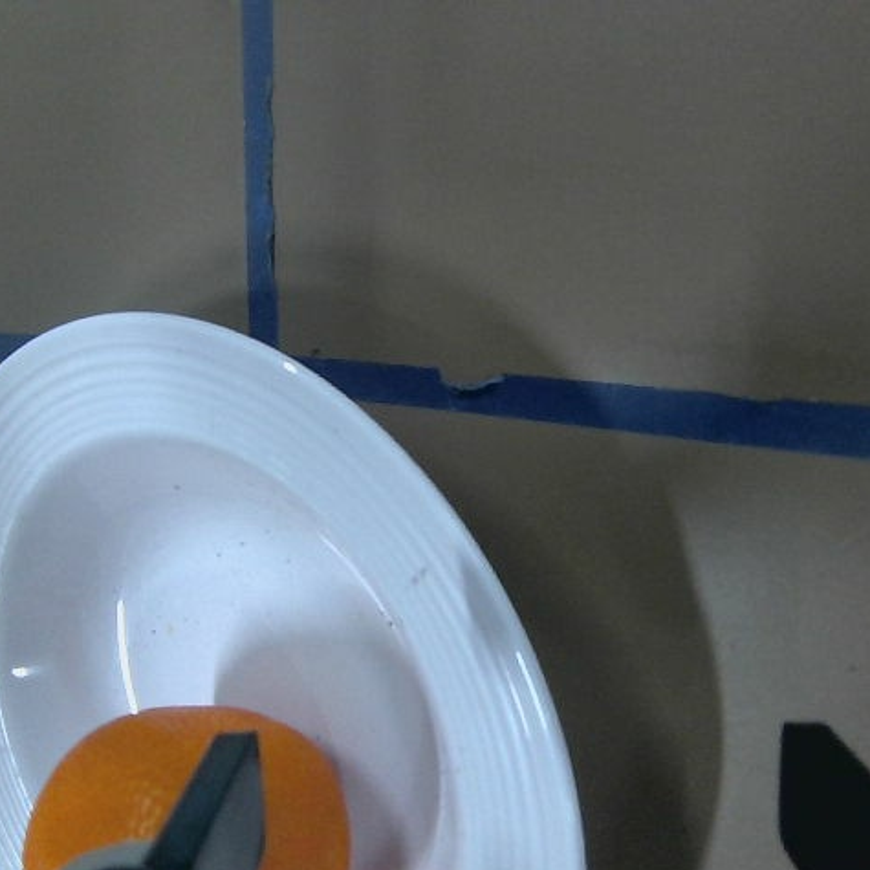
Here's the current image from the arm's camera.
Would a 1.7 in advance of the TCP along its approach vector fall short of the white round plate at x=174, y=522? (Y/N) Y
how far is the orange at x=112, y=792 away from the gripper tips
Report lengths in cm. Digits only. 9.8
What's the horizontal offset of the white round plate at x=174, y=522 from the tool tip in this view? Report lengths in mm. 90 left
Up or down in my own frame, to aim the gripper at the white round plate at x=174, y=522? up
